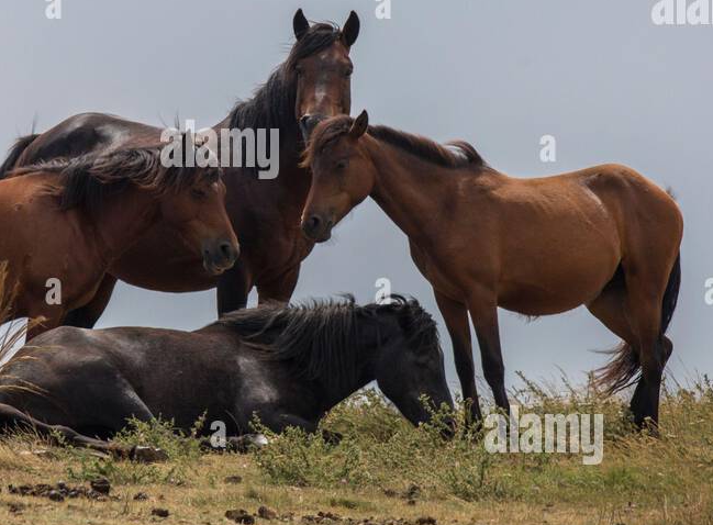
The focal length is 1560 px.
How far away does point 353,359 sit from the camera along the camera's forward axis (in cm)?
1104

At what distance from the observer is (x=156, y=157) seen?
11.4 meters

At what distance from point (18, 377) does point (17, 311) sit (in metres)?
1.31

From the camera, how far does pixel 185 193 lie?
37.3ft

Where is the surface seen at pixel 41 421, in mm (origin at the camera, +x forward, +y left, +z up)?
(9886, 2011, -1017)

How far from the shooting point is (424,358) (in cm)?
1098

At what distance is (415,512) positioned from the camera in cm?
822

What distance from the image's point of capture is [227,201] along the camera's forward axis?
1213cm

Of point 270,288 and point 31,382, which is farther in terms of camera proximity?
point 270,288

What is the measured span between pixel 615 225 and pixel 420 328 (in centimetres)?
201

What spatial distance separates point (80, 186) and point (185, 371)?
1701mm

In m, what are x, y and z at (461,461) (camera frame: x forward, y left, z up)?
(9.33, -0.62, -1.17)

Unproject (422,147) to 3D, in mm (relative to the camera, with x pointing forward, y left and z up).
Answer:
(11476, -480, 840)

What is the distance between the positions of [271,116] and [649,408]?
364 centimetres

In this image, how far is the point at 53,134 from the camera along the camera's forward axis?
1357 cm

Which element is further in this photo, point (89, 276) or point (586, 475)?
point (89, 276)

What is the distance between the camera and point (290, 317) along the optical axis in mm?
11206

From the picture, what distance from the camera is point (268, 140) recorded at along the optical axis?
12216 mm

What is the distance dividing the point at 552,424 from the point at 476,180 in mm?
1891

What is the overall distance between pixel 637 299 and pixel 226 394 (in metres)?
3.41
